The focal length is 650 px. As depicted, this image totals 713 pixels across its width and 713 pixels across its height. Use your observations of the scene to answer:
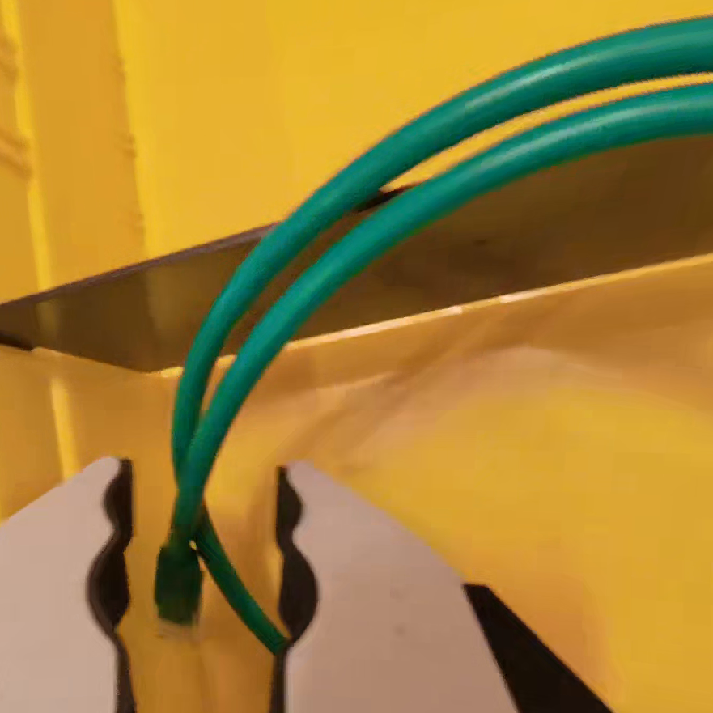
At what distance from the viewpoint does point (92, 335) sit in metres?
0.144

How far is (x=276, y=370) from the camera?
193 mm

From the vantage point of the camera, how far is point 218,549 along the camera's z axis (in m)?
0.136

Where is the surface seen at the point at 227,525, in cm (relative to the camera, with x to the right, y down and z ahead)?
(-4.0, 5.2, 18.9)

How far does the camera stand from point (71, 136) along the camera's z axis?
0.583ft

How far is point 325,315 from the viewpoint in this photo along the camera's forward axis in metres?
0.168

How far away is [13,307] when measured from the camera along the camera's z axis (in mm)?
118

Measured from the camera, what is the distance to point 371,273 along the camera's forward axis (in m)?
0.144

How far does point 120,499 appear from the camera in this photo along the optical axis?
0.350ft

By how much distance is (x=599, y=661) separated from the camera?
0.168 m

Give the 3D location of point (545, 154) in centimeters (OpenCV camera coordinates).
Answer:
(2.1, -2.3, 9.7)
